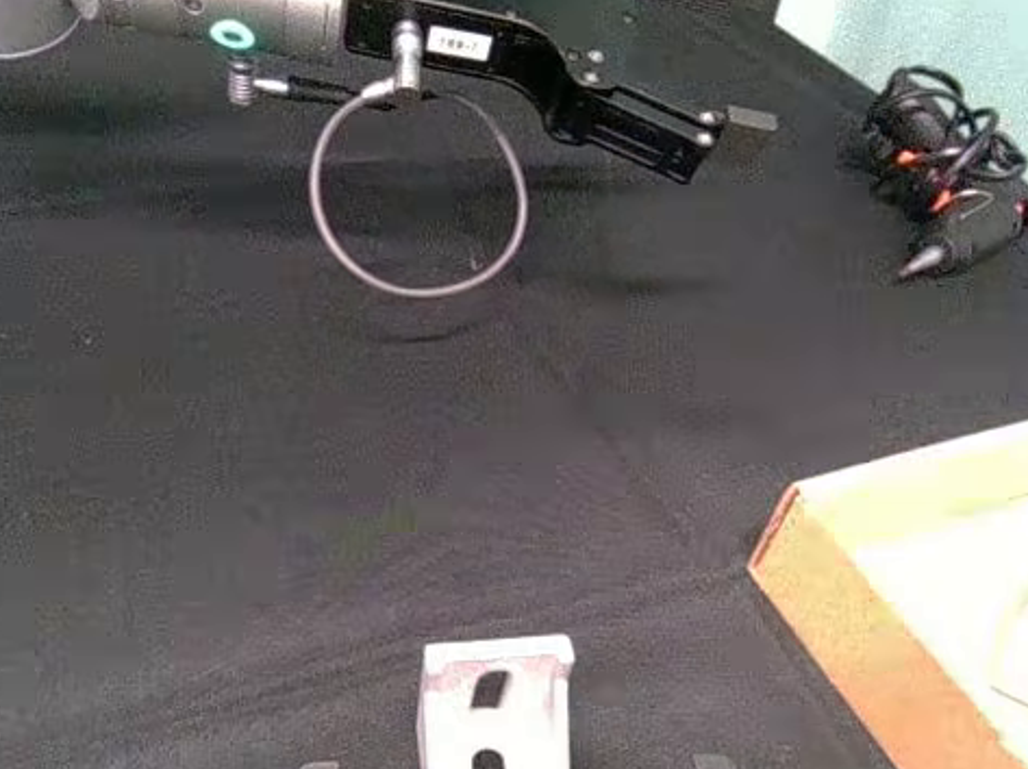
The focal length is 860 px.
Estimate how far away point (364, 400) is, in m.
0.312
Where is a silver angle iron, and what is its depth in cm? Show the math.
Pixel: (500, 754)
Edges: (420, 758), (570, 755)
Apparent size = √((570 − 420)² + (758 − 755)²) = 150 px
True size ≈ 3.8 cm
Depth = focal length × true size ÷ apparent size = 860 × 3.8 ÷ 150 = 21.8 cm
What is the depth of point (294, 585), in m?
0.254
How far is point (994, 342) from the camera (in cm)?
38.9
